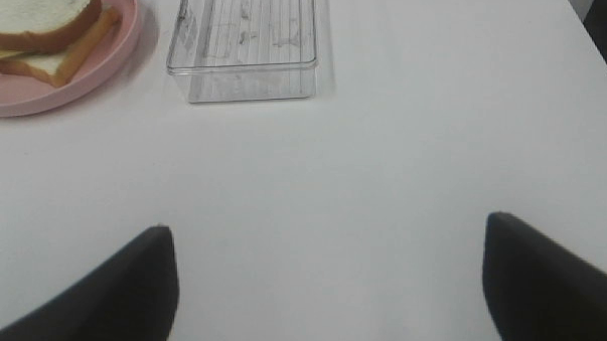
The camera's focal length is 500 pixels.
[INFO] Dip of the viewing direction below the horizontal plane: 56 deg
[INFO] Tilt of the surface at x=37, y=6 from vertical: 84 deg
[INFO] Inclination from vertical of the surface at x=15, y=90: 89 deg
